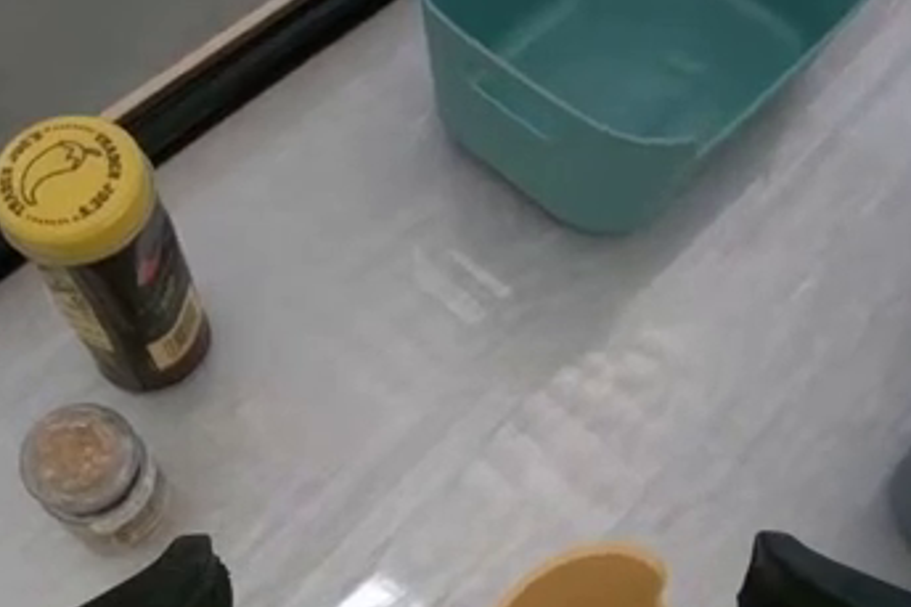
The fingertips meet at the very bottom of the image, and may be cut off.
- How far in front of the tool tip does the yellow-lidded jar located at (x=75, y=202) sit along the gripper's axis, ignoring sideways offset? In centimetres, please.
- about 17.5 centimetres
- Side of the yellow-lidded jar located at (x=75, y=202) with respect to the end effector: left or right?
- left
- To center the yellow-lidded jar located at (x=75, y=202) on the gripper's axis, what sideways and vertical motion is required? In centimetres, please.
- 11.2 centimetres left / 3.2 centimetres up
